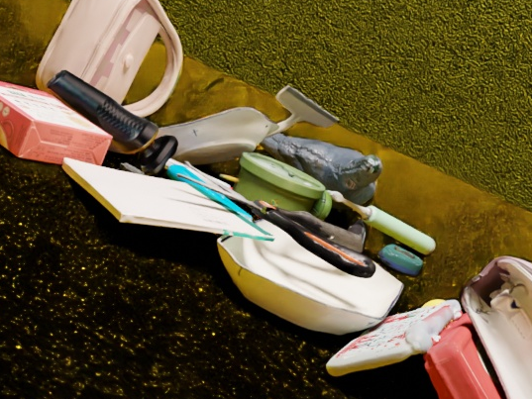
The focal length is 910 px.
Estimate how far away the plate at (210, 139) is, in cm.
118.6
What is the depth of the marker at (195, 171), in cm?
113.8
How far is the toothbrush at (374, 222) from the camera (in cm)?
127.0
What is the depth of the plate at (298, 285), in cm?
85.7
